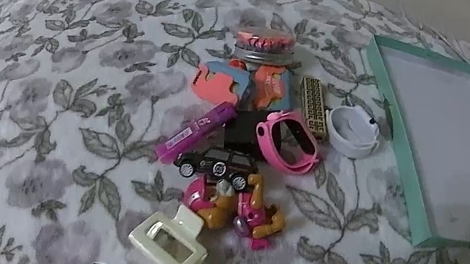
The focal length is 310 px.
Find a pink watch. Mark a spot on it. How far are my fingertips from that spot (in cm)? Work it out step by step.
Where the fingertips would meet: at (246, 259), depth ≈ 13.1 cm
Pink watch: at (269, 132), depth ≈ 25.2 cm
Ahead = object depth − fingertip depth = 25.2 − 13.1 = 12.1 cm
Right of the fingertips ≈ 1.8 cm
Down from the fingertips ≈ -7.2 cm
Total distance = √(ahead² + right² + down²) = √(12.1² + 1.8² + (-7.2)²) = 14.2 cm
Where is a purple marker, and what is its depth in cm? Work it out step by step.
Position in the image: (221, 113)
Opposite edges: (158, 157), (234, 106)
Span in the image = √((234 − 158)² + (157 − 106)²) = 92 px
Actual span ≈ 8.1 cm
Distance = focal length × actual span / span in the image = 310 × 8.1 / 92 = 27.3 cm
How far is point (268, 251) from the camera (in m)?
0.248
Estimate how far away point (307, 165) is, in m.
0.282
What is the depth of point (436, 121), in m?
0.346
